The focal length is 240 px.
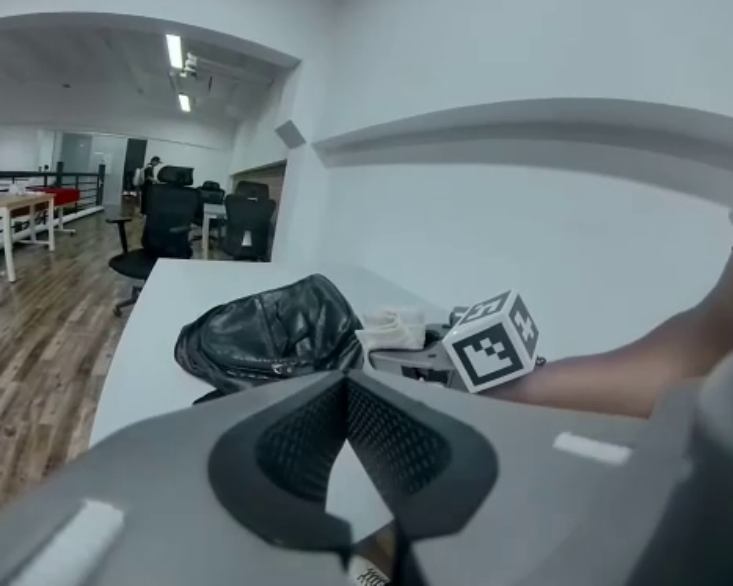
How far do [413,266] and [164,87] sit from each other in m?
6.652

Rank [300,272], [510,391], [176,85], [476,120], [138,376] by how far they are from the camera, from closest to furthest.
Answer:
[510,391]
[138,376]
[476,120]
[300,272]
[176,85]

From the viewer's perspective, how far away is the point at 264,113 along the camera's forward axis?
276.9 centimetres

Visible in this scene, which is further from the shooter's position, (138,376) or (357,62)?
(357,62)

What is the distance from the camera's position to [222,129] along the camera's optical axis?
13.546 ft

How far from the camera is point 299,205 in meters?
1.602

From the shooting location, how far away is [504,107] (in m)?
0.550

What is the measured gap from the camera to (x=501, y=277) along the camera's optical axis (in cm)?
76.6

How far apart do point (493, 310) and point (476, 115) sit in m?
0.808

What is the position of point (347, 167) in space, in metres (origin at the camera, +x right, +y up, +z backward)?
(-0.115, 0.818, -1.405)

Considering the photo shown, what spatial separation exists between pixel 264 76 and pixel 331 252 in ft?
10.165

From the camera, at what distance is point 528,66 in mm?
434

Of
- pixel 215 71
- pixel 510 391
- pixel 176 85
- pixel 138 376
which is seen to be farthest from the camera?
pixel 176 85

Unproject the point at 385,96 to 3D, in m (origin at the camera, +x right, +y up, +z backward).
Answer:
(0.107, 0.906, -0.882)

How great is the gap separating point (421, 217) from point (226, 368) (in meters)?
0.933

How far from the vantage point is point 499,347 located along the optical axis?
204 millimetres

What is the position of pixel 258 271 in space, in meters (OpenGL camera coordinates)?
(-0.419, 0.079, -0.860)

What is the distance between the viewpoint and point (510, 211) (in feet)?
2.331

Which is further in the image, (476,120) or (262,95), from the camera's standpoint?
(262,95)

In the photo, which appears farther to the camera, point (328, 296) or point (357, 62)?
point (357, 62)

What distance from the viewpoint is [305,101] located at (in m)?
1.307

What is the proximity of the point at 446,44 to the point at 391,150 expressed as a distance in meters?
0.564

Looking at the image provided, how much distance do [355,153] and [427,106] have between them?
706 mm
